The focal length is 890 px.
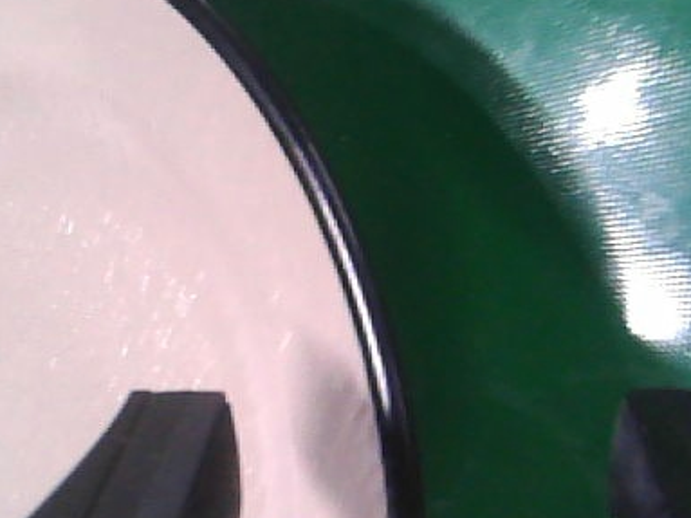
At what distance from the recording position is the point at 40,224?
20.4 centimetres

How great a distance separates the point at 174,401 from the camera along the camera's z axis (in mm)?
109

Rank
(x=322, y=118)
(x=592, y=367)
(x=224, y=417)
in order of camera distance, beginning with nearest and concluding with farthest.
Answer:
1. (x=224, y=417)
2. (x=592, y=367)
3. (x=322, y=118)

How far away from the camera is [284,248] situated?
13.5 centimetres

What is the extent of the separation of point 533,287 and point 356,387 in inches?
1.78

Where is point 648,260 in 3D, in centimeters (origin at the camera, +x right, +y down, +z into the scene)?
(5.0, 0.0, 14.5)

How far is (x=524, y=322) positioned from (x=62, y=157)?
0.334 ft

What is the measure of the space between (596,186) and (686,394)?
0.186 feet

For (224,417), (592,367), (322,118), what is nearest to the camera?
(224,417)

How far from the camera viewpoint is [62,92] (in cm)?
18.0

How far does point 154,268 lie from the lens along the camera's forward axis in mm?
180

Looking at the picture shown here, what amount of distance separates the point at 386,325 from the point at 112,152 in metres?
0.087

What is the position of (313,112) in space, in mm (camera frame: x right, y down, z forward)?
(-7, -30, 184)

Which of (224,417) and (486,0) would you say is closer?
(224,417)

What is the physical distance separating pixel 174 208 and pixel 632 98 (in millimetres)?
85

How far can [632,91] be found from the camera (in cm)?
14.6

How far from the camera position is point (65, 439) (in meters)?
0.207

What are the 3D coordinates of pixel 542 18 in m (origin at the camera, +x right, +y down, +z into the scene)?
(0.035, -0.043, 0.155)

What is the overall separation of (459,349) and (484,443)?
1.7 centimetres

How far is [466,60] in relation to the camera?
16.4cm

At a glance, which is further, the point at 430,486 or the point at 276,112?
the point at 430,486

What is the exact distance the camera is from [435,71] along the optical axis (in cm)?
16.7
